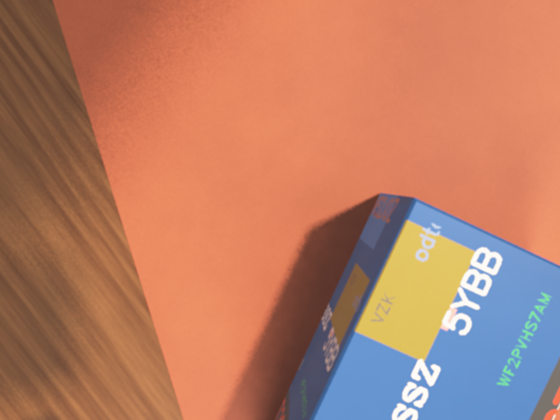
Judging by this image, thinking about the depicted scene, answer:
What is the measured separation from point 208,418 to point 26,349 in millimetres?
71

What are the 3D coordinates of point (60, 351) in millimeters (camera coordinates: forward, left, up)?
(204, 80, -51)

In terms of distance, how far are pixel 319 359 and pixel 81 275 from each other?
0.303 feet

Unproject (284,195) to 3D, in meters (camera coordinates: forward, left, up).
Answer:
(0.198, -0.002, 0.005)

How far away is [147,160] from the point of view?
0.652ft

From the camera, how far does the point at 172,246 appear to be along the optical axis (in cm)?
20.0

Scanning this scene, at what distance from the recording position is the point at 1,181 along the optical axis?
20.1cm

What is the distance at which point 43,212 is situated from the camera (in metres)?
0.201

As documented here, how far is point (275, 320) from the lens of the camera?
201 millimetres

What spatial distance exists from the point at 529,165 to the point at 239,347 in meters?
0.126

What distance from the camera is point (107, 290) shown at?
7.95 inches

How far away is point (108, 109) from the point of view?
198 millimetres

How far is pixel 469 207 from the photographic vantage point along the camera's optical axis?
0.647ft

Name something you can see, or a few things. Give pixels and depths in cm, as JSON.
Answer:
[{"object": "box", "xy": [441, 336], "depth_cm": 14.3}]
